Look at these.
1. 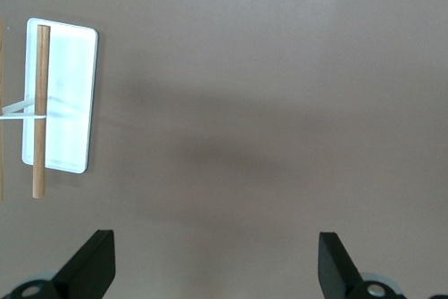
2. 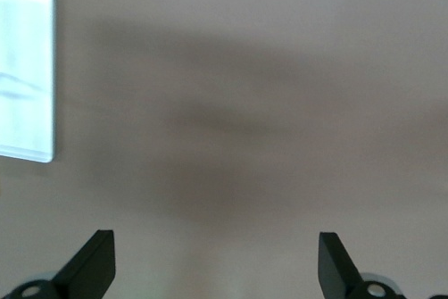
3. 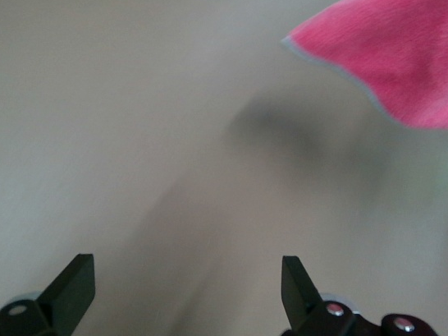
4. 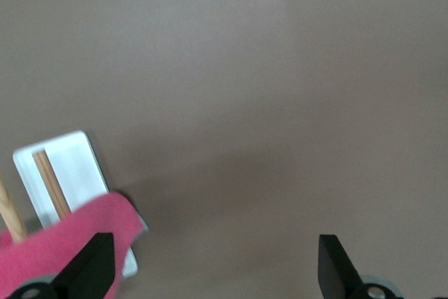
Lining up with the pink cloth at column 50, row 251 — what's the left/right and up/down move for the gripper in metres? 0.185m left; 0.101m down.
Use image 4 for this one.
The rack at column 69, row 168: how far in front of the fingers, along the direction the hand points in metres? 0.338m.
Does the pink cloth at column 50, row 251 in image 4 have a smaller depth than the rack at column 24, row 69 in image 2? Yes.
